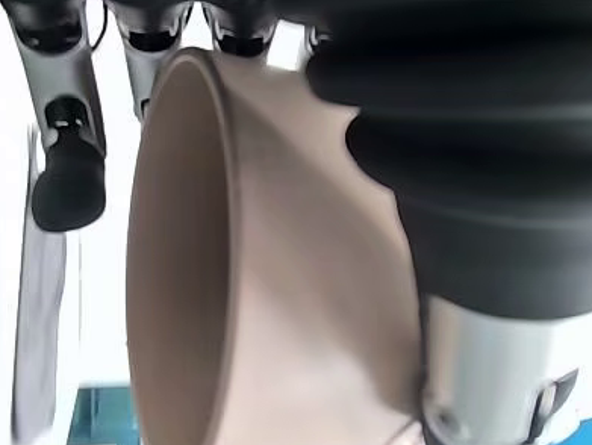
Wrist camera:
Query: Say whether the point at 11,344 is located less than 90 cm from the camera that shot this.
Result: Yep
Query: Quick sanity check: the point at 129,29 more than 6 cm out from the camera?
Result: Yep
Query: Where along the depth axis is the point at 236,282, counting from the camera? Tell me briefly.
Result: 7.9 cm from the camera.
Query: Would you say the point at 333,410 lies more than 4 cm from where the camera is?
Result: Yep
